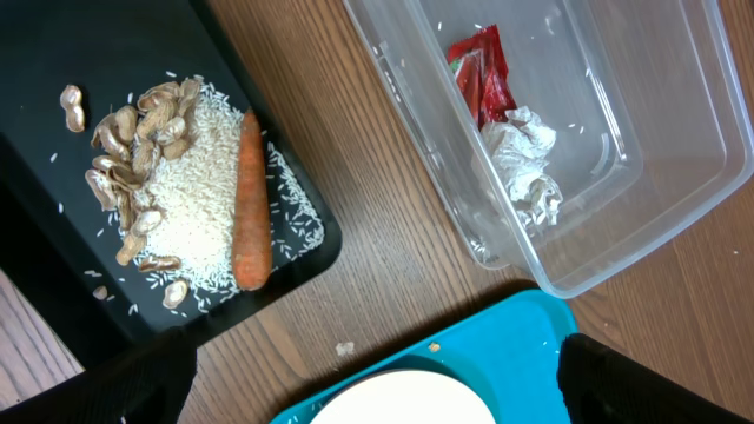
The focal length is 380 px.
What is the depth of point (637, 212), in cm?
29.7
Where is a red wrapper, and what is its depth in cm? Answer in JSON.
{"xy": [475, 54], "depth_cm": 29.0}
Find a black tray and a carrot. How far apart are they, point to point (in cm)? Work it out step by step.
Black tray: at (103, 46), depth ≈ 25.4 cm
Carrot: at (252, 237), depth ≈ 26.5 cm
Gap across the image ≈ 16.1 cm
Depth gap = 26.5 - 25.4 = 1.1 cm
Straight-line distance = √(gap across the image² + depth gap²) = √(16.1² + 1.1²) = 16.1 cm
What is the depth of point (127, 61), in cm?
25.7
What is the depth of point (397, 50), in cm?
29.3
